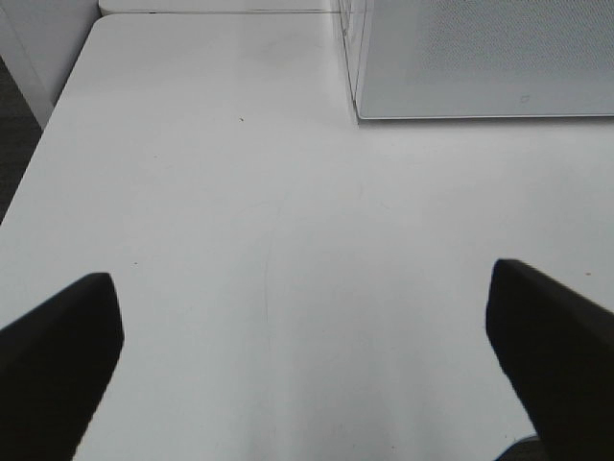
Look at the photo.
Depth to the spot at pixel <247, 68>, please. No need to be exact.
61 cm
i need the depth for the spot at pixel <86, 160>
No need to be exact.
50 cm
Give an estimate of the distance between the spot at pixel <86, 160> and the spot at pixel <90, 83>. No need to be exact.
14 cm
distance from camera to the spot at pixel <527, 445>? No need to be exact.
33 cm
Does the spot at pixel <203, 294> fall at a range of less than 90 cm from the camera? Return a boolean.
True
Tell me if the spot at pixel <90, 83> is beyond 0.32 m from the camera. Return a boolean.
True
